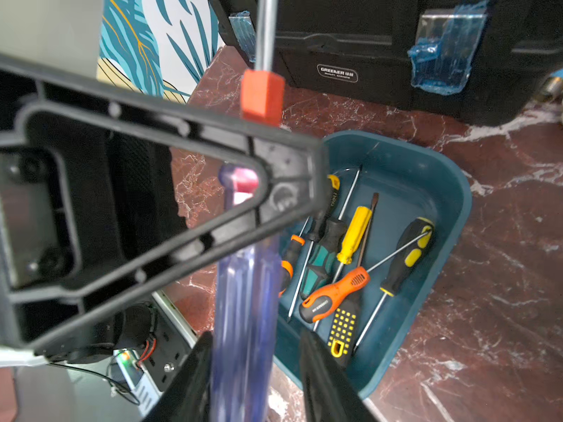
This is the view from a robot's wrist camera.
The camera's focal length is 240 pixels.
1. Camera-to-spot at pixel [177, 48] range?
0.542 m, roughly.
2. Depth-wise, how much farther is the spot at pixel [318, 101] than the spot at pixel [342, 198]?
0.070 m.
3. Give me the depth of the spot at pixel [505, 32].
Estimated at 0.192 m.
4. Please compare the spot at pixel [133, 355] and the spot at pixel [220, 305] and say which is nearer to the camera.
The spot at pixel [220, 305], by the look of it.
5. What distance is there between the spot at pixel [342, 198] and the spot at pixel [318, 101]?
They're about 0.169 m apart.
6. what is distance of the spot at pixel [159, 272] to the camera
Somewhere near 0.061 m.
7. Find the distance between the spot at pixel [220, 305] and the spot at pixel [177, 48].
Around 0.655 m.
